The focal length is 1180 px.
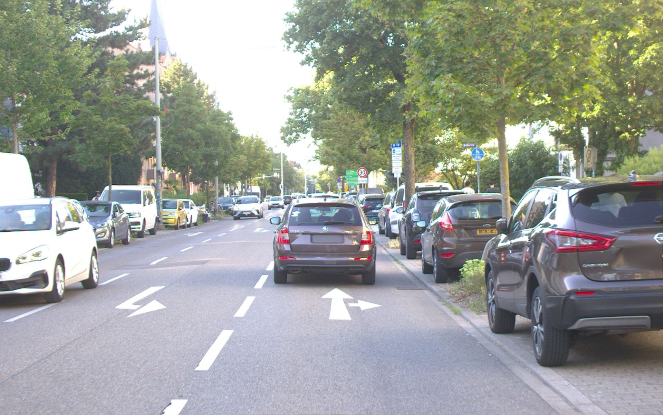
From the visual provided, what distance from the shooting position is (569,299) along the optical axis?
30.9 ft

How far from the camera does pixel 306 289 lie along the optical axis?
18.8m

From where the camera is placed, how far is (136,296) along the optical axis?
17.6 meters

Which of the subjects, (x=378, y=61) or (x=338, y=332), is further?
(x=378, y=61)

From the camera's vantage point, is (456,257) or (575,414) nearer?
(575,414)

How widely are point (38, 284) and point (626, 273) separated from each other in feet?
32.9

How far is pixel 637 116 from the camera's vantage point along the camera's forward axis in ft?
148

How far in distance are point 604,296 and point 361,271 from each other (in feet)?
31.9

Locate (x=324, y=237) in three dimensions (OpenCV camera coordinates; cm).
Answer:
(-7, 54, 1883)

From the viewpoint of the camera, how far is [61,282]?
1710 centimetres

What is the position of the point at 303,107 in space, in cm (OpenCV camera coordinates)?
(-172, -620, 7743)

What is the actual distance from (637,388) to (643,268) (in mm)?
966

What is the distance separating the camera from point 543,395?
8.87 m

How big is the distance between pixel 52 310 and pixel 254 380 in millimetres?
7151

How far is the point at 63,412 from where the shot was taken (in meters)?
8.13

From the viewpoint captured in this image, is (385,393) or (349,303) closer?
(385,393)

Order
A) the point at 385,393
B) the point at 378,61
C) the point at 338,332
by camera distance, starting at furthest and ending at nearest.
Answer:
the point at 378,61
the point at 338,332
the point at 385,393

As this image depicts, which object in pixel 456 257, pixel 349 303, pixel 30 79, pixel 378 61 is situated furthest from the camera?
pixel 378 61

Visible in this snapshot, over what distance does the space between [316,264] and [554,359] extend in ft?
29.9

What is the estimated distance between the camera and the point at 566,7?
16.5 m

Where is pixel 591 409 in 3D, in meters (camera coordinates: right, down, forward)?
(1.84, 1.44, 8.30)

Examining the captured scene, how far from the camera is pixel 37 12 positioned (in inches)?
1138

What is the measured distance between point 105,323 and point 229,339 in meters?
2.11
